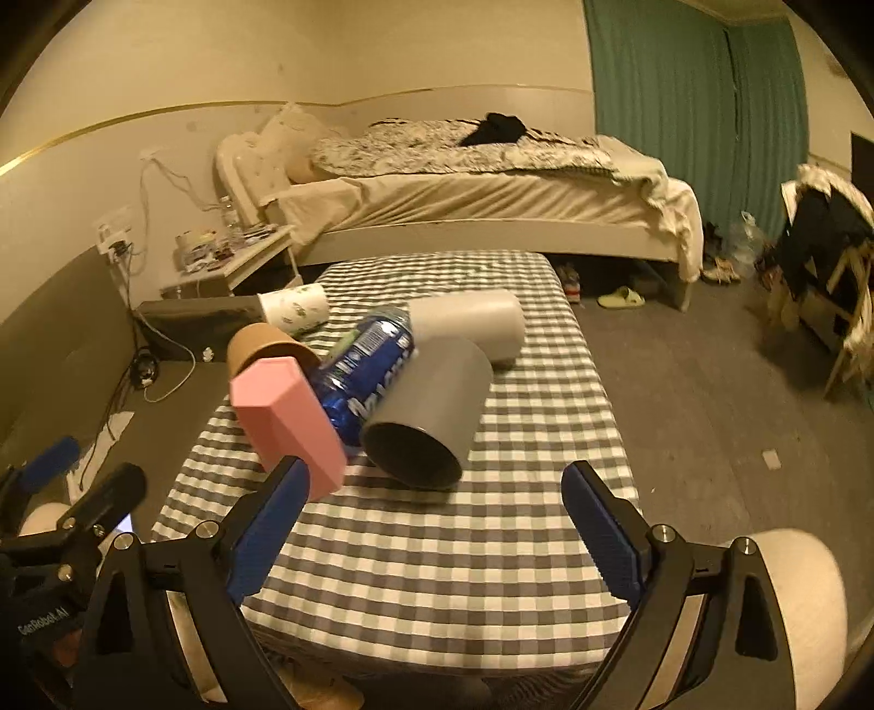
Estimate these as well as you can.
Suppose the camera sits at the origin with axes x right, y down, z forward. Where, in millimetres, is the blue bottle? (-48, 4, 249)
